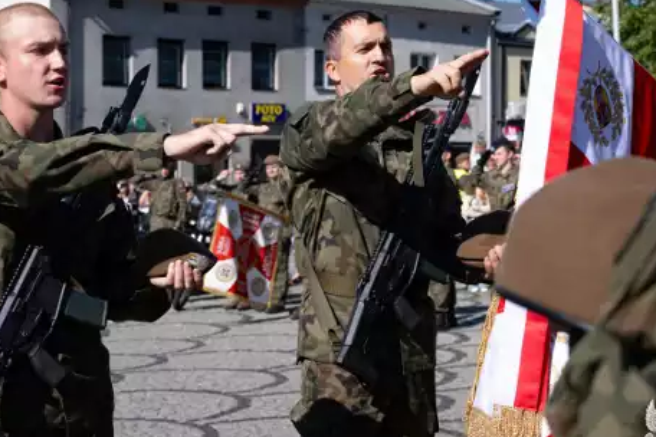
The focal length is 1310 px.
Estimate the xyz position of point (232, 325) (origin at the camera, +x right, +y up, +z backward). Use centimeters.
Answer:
(-110, -123, -1519)

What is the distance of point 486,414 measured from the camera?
4090mm

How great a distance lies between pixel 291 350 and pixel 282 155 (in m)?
8.27

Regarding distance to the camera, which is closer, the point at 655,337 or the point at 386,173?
the point at 655,337

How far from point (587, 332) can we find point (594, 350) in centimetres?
7

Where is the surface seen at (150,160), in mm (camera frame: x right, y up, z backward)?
(-447, 147, -3313)

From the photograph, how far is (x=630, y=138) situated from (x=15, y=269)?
6.83 feet

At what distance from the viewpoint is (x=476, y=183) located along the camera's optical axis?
63.7 feet

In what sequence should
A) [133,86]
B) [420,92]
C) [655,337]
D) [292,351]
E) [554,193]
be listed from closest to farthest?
1. [655,337]
2. [554,193]
3. [420,92]
4. [133,86]
5. [292,351]

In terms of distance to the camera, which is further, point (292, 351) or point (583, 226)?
point (292, 351)

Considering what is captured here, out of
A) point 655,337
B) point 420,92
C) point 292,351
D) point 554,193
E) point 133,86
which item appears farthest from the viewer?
point 292,351

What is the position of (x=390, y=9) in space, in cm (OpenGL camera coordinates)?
(233, 778, -4865)

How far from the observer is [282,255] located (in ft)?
56.7

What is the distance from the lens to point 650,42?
2368cm

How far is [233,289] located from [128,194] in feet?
29.0

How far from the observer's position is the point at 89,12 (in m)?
41.0

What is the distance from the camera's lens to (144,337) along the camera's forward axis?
13.7m

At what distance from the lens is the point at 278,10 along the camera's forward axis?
1796 inches

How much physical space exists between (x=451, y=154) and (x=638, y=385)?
2488cm

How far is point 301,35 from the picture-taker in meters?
46.2

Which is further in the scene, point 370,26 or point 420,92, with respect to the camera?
point 370,26

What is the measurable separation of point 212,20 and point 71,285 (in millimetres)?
40818

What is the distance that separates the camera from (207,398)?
30.9ft
